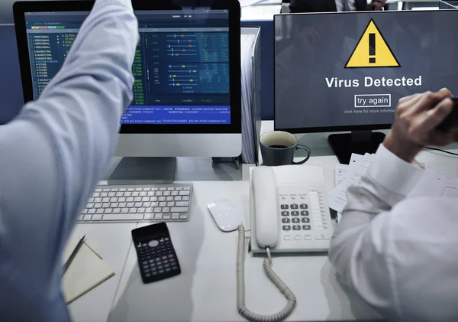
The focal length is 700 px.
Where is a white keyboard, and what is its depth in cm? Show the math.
Position in the image: (137, 203)
Endpoints: (81, 213), (191, 199)
Span in pixels = √((191 − 81)² + (213 − 199)²) = 111 px
True span ≈ 22.9 cm
Distance from the camera = focal length × true span ÷ span in pixels = 700 × 22.9 ÷ 111 = 144.4 cm
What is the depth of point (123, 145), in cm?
152.3
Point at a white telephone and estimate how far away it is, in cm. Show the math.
Position in the image: (289, 209)
Endpoints: (275, 167), (302, 252)
Span in pixels = √((302 − 275)² + (252 − 167)²) = 89 px
True span ≈ 17.1 cm
Distance from the camera = focal length × true span ÷ span in pixels = 700 × 17.1 ÷ 89 = 134.5 cm
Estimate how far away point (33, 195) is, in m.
0.93
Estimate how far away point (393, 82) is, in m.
1.59
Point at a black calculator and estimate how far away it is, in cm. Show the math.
Position in the image: (155, 252)
Endpoints: (148, 226), (162, 279)
Span in pixels = √((162 − 148)² + (279 − 226)²) = 55 px
True span ≈ 10.3 cm
Distance from the camera = focal length × true span ÷ span in pixels = 700 × 10.3 ÷ 55 = 131.1 cm
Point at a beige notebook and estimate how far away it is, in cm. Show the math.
Position in the image: (82, 270)
Endpoints: (79, 297), (86, 239)
Span in pixels = √((86 − 79)² + (297 − 239)²) = 58 px
True span ≈ 10.6 cm
Distance from the camera = focal length × true span ÷ span in pixels = 700 × 10.6 ÷ 58 = 127.9 cm
